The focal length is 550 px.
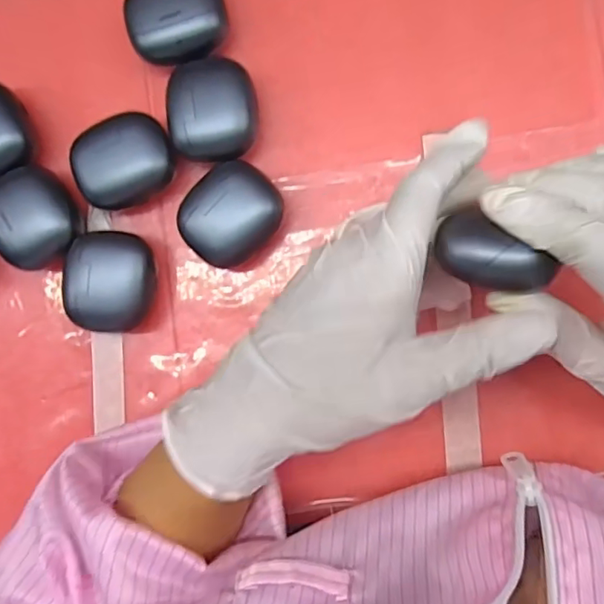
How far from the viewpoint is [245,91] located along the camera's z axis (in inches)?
12.09

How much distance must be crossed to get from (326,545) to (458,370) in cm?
10.1

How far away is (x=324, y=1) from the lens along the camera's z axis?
32.1 cm

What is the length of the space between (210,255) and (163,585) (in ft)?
0.525

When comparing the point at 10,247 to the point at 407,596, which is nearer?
the point at 407,596

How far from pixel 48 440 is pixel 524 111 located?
337mm

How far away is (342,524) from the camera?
0.246 metres

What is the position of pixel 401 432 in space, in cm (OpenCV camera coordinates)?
(5.7, 7.3, 31.0)

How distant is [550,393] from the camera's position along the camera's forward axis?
0.298 metres

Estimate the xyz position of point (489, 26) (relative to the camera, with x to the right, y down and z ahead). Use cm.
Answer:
(10.7, -15.7, 30.3)

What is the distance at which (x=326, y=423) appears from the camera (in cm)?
20.4

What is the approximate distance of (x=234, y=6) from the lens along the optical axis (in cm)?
31.9

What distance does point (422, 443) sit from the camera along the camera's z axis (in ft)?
1.015

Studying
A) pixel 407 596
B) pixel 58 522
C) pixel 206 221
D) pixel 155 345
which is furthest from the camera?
pixel 155 345

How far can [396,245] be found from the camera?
205 millimetres

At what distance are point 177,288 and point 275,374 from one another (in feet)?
0.464

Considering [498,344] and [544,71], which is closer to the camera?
[498,344]

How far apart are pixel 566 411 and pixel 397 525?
0.401 ft

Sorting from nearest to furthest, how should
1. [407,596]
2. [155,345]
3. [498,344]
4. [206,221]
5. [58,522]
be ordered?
[498,344]
[407,596]
[58,522]
[206,221]
[155,345]

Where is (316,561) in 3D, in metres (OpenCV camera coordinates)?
(0.007, 0.107, 0.232)

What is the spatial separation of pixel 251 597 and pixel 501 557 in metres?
0.096

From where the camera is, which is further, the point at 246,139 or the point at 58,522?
the point at 246,139

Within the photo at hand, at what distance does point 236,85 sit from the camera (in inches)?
12.06
